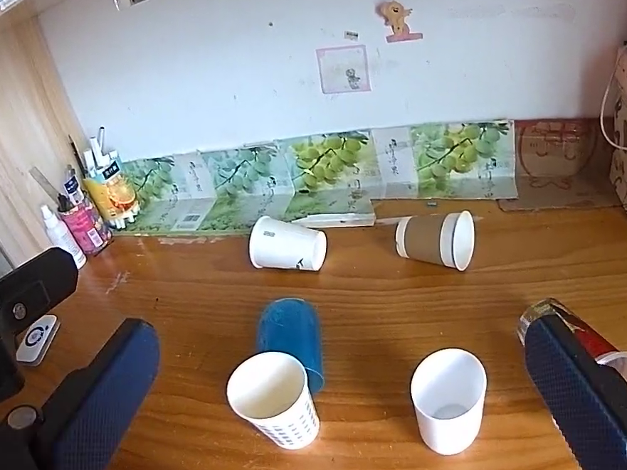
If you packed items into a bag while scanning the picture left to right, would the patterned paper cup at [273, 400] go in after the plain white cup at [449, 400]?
no
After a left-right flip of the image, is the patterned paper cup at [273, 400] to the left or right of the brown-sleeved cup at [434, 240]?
right
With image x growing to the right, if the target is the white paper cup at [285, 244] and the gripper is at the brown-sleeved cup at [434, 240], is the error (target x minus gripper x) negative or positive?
negative
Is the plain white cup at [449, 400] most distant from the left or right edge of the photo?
left
